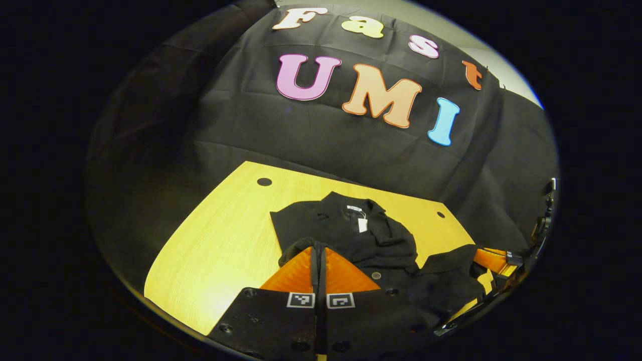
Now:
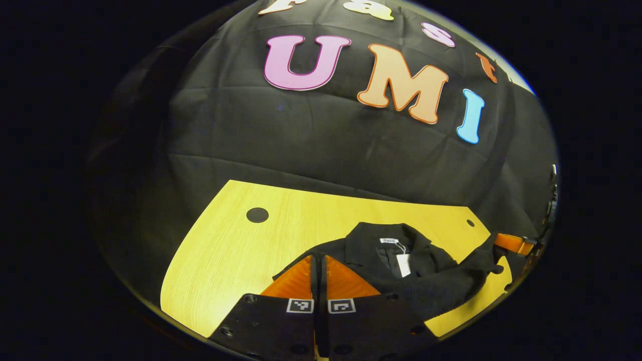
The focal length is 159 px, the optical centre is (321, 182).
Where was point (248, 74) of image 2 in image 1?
[264, 84]
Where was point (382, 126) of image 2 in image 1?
[362, 129]
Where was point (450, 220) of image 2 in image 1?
[419, 209]
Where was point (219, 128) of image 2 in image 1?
[239, 123]
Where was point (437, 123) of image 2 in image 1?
[408, 127]
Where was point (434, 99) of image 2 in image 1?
[406, 107]
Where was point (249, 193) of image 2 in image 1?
[259, 171]
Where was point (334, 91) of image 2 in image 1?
[326, 101]
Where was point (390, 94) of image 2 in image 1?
[368, 104]
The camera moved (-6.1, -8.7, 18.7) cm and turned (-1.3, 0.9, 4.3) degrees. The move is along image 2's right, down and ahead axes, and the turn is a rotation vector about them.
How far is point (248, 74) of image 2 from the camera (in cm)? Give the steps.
Same point in image 1: (264, 84)
Lens distortion: too large to triangulate
Depth by eye ≈ 42.2 cm
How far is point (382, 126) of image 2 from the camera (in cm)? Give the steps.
Same point in image 1: (362, 129)
Lens distortion: too large to triangulate
Depth by eye ≈ 50.5 cm
